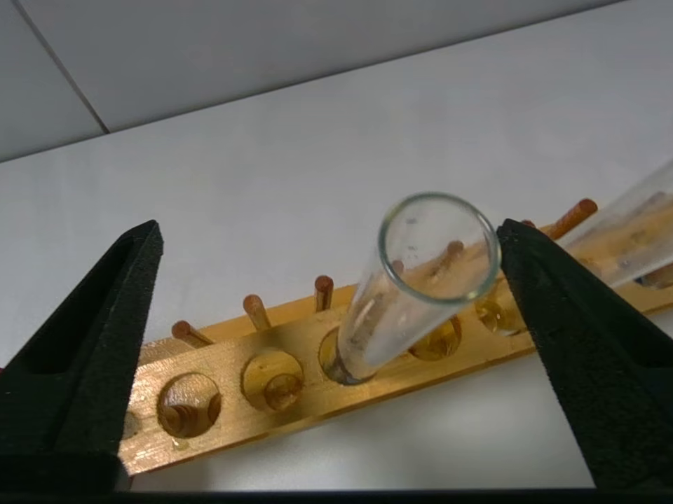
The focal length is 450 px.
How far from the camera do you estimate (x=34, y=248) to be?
265mm

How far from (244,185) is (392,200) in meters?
0.09

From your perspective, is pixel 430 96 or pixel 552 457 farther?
pixel 430 96

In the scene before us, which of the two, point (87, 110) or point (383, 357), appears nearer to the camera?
point (383, 357)

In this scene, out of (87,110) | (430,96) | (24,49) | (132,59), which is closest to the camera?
(24,49)

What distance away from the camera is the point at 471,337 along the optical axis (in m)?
0.17

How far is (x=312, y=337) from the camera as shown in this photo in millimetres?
161

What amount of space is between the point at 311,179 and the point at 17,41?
17.6 cm

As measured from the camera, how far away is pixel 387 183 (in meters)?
0.28

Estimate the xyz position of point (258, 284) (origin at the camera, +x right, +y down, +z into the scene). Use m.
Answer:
(-0.046, 0.019, 0.259)

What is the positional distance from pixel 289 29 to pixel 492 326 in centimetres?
21.1

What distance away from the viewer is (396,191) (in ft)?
0.93

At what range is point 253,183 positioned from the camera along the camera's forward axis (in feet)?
0.93

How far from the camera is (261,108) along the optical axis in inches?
12.07

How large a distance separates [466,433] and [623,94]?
0.809ft

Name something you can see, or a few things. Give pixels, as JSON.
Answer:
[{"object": "emptied clear tube", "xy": [413, 280]}]

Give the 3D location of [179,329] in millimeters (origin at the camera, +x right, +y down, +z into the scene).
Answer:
(-63, 31, 175)

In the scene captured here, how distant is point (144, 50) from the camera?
9.84 inches
